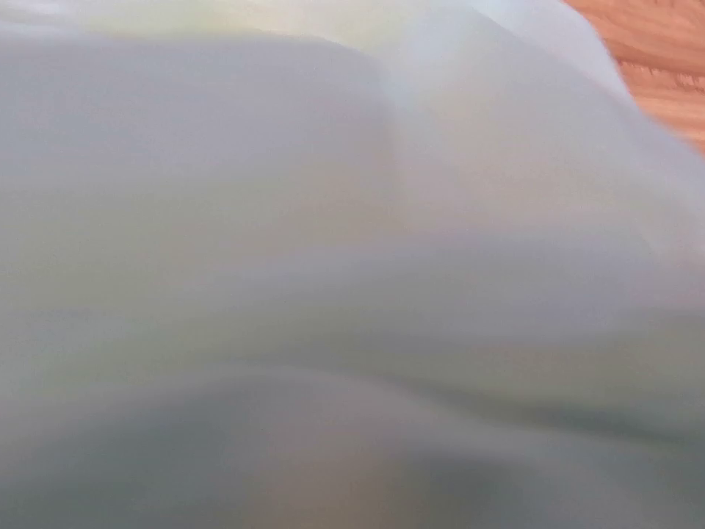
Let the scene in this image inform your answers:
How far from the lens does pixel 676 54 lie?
1.013 ft

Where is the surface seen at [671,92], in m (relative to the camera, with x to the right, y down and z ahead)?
(0.198, -0.107, 0.307)

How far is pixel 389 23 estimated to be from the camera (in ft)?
0.82

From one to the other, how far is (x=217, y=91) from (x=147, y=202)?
61 mm

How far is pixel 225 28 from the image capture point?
8.71 inches

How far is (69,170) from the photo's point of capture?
0.19 metres

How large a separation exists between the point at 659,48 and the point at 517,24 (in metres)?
0.10

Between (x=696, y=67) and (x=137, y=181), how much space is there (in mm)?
342

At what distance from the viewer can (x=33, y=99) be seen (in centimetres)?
19.3

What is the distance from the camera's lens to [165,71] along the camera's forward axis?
0.684ft

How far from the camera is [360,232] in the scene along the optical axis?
0.716 ft

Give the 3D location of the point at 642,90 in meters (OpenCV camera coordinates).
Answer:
(0.178, -0.107, 0.302)

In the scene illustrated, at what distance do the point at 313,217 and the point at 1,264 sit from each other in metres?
0.13

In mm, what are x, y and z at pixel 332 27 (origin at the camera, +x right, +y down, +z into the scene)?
(-11, -122, 242)

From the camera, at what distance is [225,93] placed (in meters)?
0.21

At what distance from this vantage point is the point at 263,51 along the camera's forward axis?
8.85 inches
